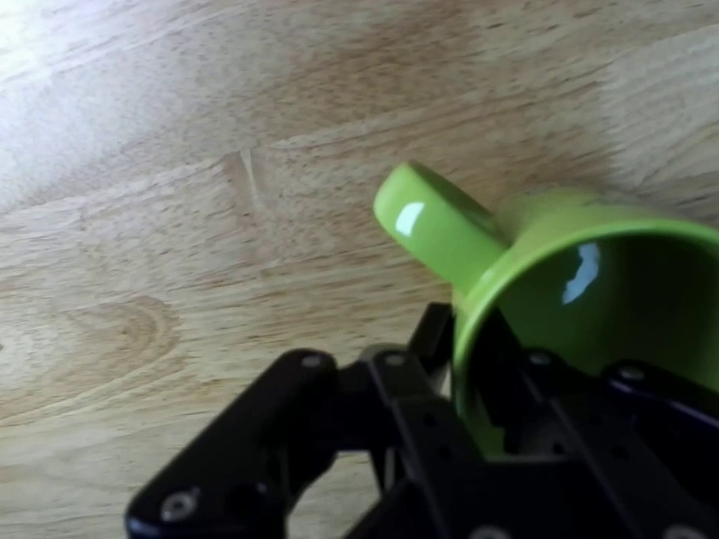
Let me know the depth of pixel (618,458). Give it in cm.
8.7 cm
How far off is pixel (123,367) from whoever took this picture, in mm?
261 mm
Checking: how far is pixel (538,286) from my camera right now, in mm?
215 mm
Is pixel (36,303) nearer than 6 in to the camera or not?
No
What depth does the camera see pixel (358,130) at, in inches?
8.7 in
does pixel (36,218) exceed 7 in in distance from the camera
Yes
